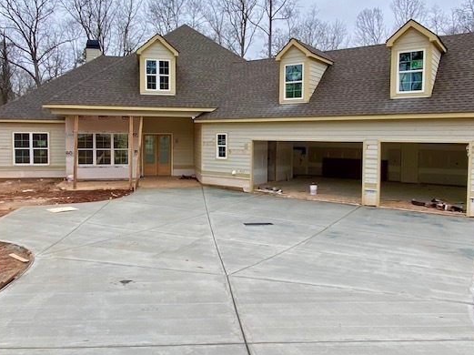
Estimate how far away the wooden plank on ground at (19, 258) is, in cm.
640.0
